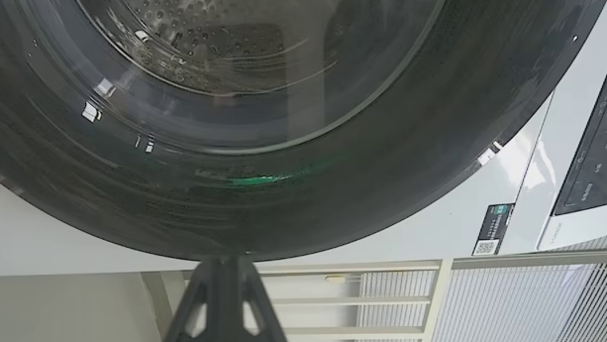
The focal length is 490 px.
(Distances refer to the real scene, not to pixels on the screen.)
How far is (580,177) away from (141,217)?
36.5cm

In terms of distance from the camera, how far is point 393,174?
41.1 cm

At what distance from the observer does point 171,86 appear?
1.376ft

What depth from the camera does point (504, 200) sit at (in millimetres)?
432

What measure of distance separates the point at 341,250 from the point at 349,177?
7.5 centimetres

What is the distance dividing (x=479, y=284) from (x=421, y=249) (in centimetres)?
140.4

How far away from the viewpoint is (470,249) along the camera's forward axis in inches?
17.69

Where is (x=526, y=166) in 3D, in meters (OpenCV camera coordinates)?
(0.177, -0.002, 0.420)

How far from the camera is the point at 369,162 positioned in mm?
417

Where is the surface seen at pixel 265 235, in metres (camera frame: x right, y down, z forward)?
(-0.033, 0.056, 0.418)

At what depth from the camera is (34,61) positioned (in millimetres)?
351

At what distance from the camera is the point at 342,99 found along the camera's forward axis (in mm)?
420

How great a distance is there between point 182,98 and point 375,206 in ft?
0.626

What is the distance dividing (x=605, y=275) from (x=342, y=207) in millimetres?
1683

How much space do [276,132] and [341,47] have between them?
3.40 inches

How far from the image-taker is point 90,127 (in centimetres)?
39.1

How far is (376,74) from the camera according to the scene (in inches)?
15.99

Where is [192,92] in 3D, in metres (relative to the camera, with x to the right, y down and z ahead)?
(-0.097, -0.069, 0.423)
